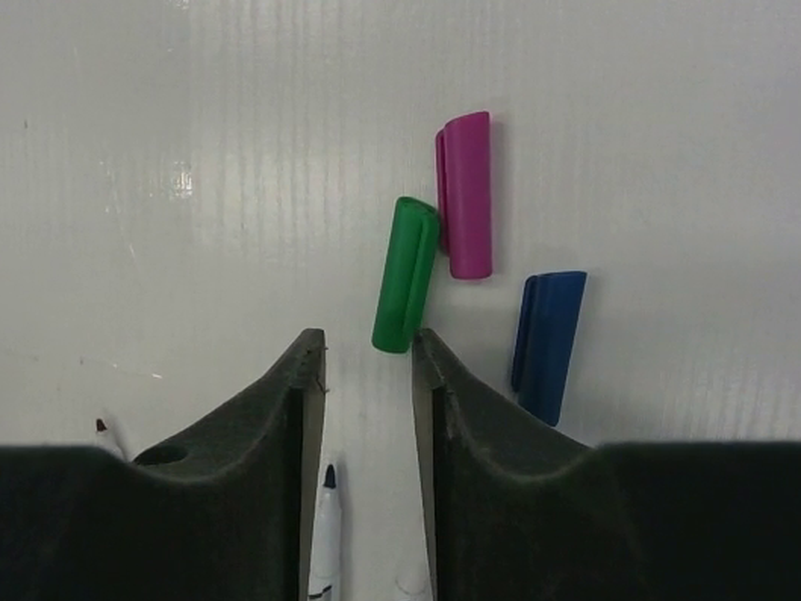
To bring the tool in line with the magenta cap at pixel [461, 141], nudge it right.
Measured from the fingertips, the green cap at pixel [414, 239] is 1 in away.
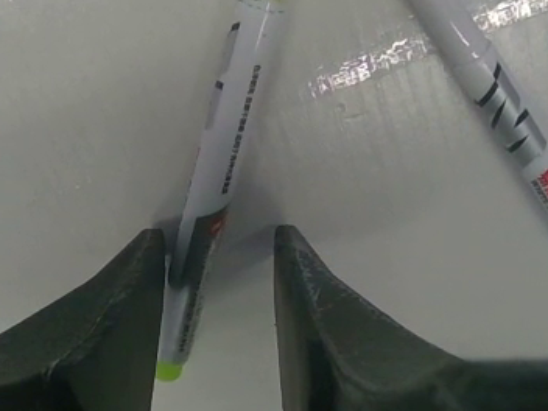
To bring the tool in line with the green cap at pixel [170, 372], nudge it left.
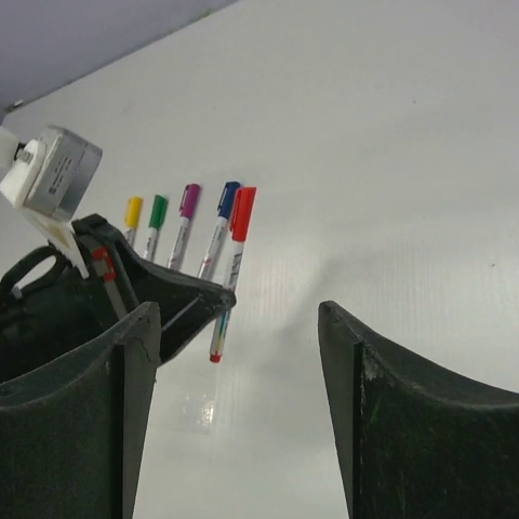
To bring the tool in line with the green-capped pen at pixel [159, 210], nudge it left.
